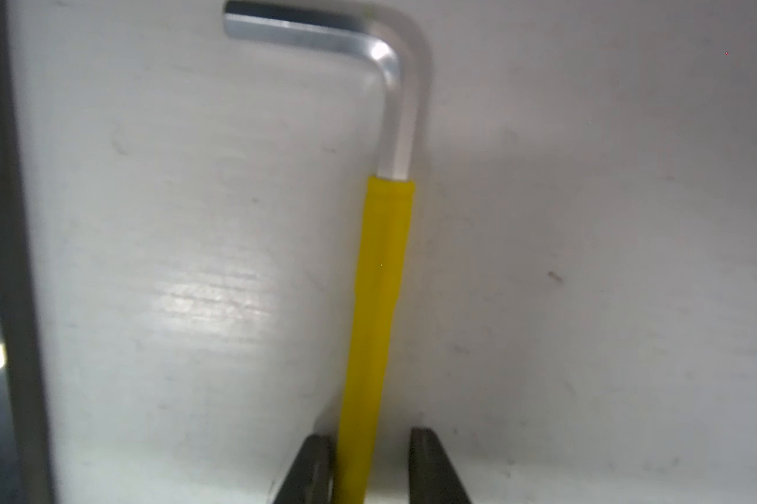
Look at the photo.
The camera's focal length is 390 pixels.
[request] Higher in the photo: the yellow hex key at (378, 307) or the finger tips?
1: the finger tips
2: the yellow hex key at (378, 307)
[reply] 2
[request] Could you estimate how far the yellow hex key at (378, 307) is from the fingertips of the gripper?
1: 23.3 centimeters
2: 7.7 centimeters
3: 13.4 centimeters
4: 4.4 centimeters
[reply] 4
